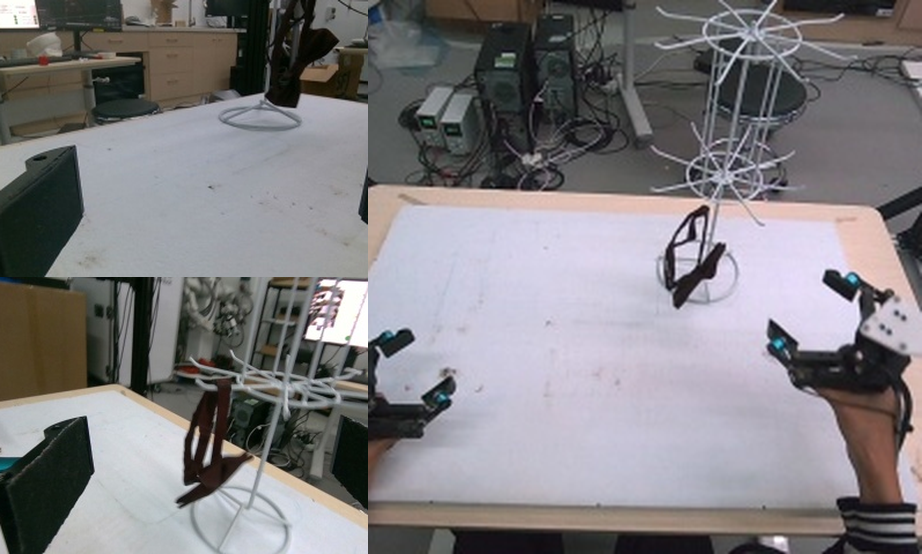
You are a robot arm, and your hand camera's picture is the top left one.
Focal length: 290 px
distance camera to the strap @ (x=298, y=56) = 0.4 m
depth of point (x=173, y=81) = 3.2 m
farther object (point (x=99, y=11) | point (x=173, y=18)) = point (x=173, y=18)
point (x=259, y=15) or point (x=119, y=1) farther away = point (x=259, y=15)
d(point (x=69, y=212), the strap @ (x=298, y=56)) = 0.4 m
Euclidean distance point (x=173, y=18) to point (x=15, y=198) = 3.6 m
